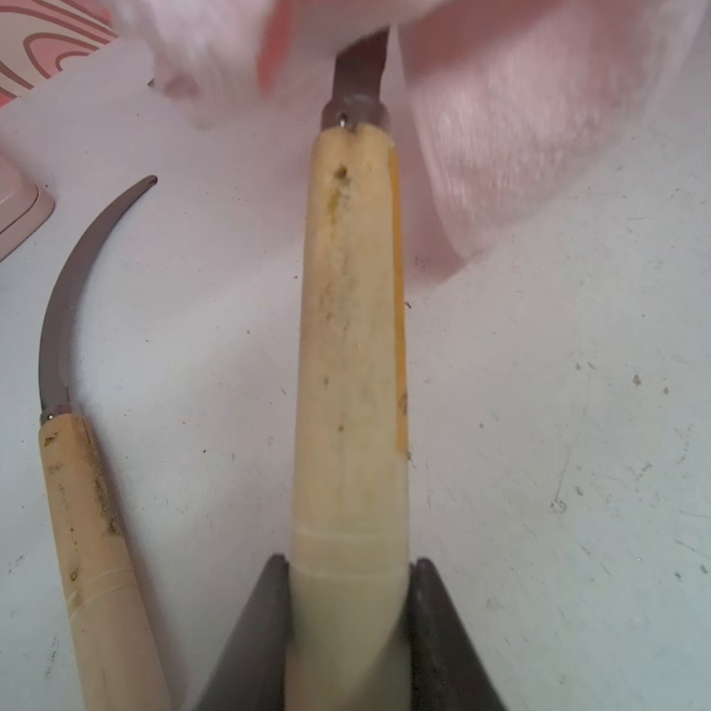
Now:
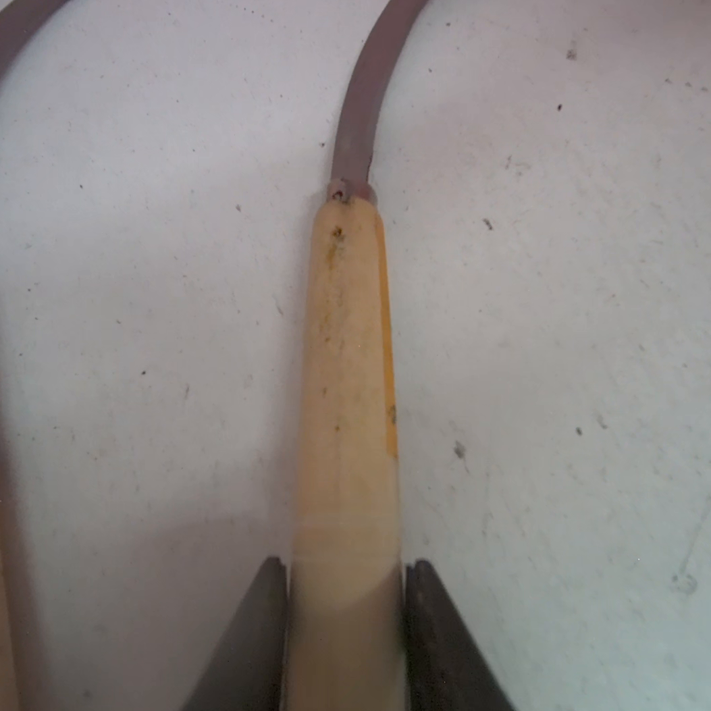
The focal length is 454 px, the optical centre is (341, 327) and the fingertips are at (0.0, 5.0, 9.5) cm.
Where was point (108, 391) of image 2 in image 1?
[184, 468]
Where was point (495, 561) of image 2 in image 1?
[438, 519]
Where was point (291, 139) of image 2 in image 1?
[275, 278]
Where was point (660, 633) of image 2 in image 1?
[546, 542]
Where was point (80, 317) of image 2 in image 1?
[159, 425]
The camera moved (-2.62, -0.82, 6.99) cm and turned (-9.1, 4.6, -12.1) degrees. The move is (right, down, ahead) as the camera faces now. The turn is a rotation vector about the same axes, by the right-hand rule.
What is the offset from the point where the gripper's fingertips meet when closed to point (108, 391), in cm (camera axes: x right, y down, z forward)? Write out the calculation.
In image 1: (184, 468)
Lens distortion: small, but non-square pixels can throw off triangulation
Depth by eye: about 13.0 cm
Right of the camera = (x - centre x) * depth / focal length = (108 - 341) * 13.0 / 454 = -6.7 cm
Down from the camera = (y - centre y) * depth / focal length = (391 - 327) * 13.0 / 454 = 1.8 cm
Offset = (right, down, depth) - fingertips = (-6.7, 1.8, 13.0) - (0.0, 5.0, 9.5) = (-6.7, -3.2, 3.5) cm
Between the fingers? no
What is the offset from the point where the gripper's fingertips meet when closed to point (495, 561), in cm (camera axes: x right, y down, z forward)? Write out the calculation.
In image 1: (438, 519)
Lens distortion: small
With the camera's turn undone = (438, 519) rotated by (9.1, -4.6, 12.1) degrees = (364, 449)
Shift in x = 364 - 495 = -131 px
Pixels from centre = 364 - 341 = 23 px
Depth = (focal length * move right - pixels from centre * move ahead) / shift = (454 * (-2.62) - 23 * 6.99) / (-131) = (-1189.48 - 160.77) / (-131) = -1350.25 / (-131) = 10.3 cm
Right of the camera: about 3.5 cm
Down from the camera: about 5.0 cm
Offset = (right, down, depth) - fingertips = (3.5, 5.0, 10.3) - (0.0, 5.0, 9.5) = (3.5, 0.0, 0.8) cm
Between the fingers? maybe
